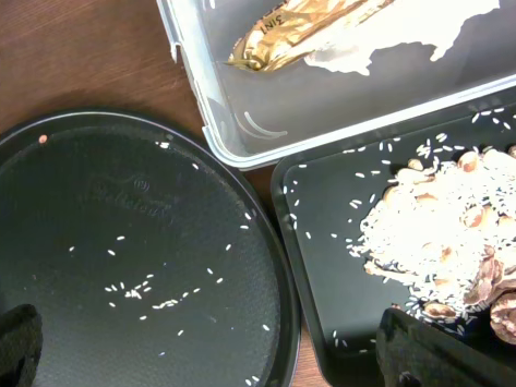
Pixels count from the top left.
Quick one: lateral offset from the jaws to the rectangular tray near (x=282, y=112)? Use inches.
right 2.3 inches
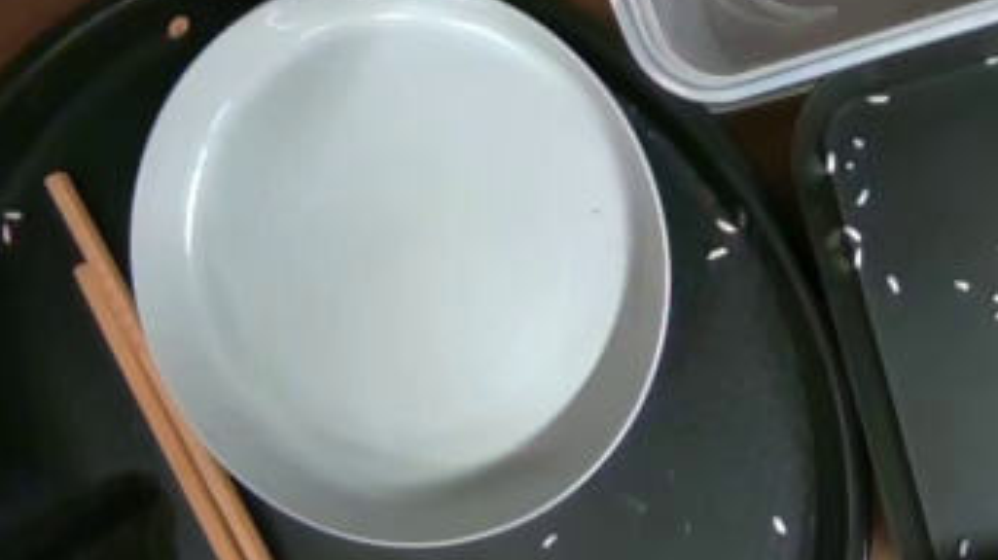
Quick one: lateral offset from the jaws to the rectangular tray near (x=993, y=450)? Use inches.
right 4.5 inches
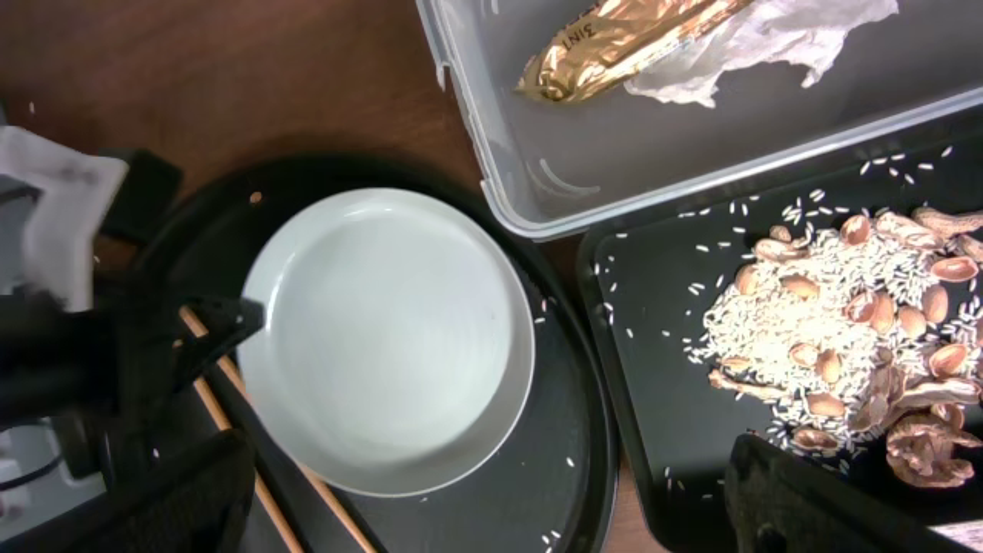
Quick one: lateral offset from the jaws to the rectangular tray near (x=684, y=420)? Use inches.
right 4.5 inches
